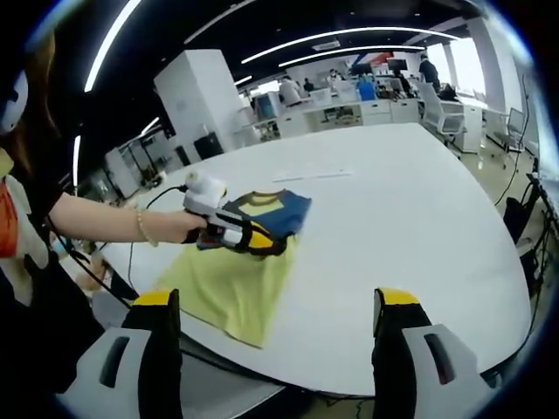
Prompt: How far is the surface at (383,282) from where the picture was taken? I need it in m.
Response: Approx. 0.25 metres

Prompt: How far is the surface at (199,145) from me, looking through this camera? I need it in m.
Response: Approx. 2.73 metres

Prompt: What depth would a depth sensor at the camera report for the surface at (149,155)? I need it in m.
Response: Approx. 5.14 metres

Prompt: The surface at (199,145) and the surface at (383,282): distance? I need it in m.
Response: Approx. 3.10 metres

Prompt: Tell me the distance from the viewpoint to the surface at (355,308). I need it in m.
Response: Approx. 0.24 metres

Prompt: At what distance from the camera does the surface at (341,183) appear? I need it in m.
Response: Approx. 0.53 metres

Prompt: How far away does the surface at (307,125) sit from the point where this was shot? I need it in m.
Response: Approx. 2.36 metres

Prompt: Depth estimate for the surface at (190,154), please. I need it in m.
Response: Approx. 3.26 metres

